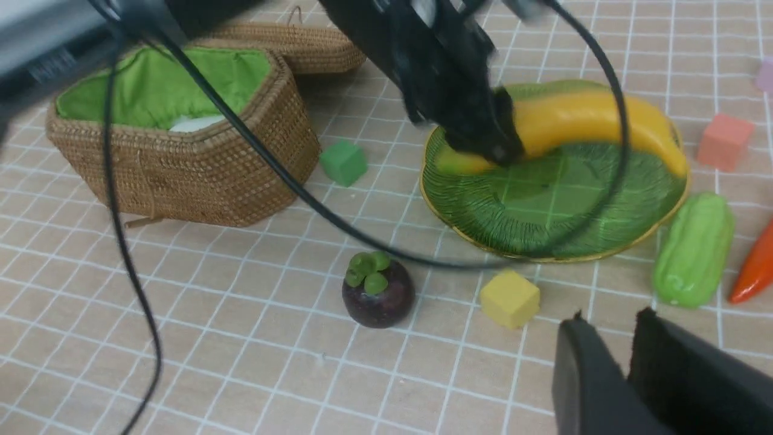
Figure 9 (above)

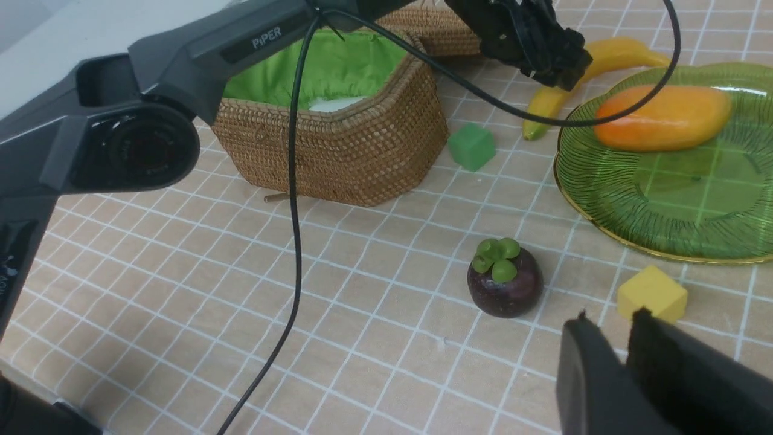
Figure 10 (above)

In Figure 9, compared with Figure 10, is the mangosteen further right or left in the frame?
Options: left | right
left
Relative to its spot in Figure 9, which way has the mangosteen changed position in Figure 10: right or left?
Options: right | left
right
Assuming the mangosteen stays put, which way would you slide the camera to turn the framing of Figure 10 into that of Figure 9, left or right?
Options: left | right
right
